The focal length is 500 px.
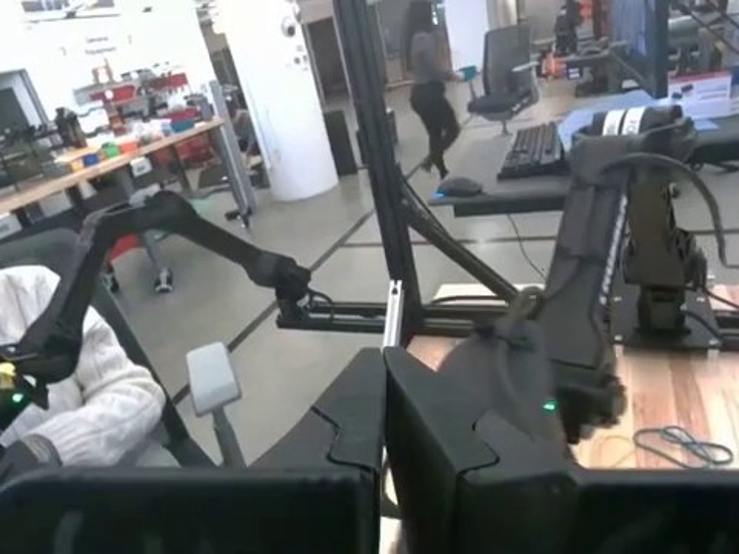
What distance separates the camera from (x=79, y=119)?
3803 millimetres

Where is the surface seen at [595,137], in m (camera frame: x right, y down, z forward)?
(0.186, -0.115, 0.426)

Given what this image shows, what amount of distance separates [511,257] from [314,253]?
143.8cm

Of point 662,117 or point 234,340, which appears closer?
point 662,117

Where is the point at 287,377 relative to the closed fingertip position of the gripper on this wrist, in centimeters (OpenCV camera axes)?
(-38.9, 45.0, 219.2)

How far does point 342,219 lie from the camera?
4142 mm

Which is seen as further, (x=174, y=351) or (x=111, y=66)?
(x=111, y=66)

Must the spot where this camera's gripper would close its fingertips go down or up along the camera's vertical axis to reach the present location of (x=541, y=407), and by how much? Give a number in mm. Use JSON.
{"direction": "down", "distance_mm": 45}

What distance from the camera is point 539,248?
2764mm

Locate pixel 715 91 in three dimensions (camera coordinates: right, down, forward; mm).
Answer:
(730, -393, 1105)

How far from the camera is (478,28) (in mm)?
3949

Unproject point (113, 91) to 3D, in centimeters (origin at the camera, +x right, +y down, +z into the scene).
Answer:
(-230.5, -166.8, 431.9)

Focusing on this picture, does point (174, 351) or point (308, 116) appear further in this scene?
point (308, 116)

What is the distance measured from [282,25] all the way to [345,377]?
14.917 ft

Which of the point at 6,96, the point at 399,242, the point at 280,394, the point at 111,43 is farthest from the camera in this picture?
the point at 111,43

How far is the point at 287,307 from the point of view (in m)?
0.952

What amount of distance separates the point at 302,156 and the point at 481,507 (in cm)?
466.2

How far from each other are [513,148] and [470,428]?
4.779 feet

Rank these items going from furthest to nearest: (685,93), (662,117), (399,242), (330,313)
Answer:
(685,93) → (330,313) → (399,242) → (662,117)

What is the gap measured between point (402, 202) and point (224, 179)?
440.2 cm

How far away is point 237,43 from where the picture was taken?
414.4 centimetres

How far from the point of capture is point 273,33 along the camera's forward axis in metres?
4.089

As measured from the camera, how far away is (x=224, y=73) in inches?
184.52

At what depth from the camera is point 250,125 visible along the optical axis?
189.48 inches

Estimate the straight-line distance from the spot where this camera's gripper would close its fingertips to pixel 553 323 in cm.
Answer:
28.1

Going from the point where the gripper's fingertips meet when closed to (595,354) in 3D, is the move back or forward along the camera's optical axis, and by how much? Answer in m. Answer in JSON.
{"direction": "forward", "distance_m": 0.225}

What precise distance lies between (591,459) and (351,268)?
270.0 cm
